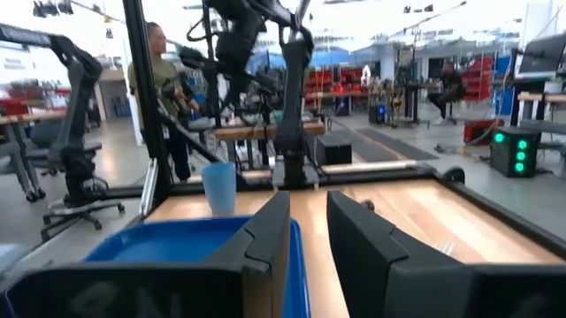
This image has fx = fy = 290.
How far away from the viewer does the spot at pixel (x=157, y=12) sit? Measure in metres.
4.15
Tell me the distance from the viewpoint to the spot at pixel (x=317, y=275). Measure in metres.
0.40
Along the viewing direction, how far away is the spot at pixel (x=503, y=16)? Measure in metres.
4.72
